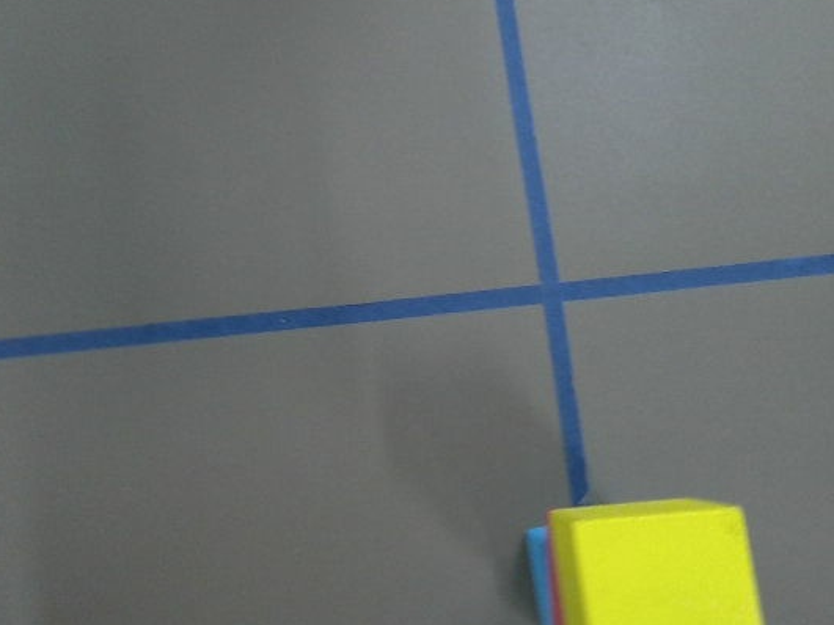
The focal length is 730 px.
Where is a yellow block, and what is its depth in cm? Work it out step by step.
Position in the image: (655, 575)
Endpoints: (562, 604), (754, 582)
Size in pixels = sqrt((754 - 562)^2 + (604 - 582)^2) = 193 px
True size: about 5.8 cm
Distance = focal length * true size / size in pixels = 730 * 5.8 / 193 = 21.9 cm
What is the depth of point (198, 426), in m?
0.356
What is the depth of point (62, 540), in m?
0.349
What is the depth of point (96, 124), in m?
0.376
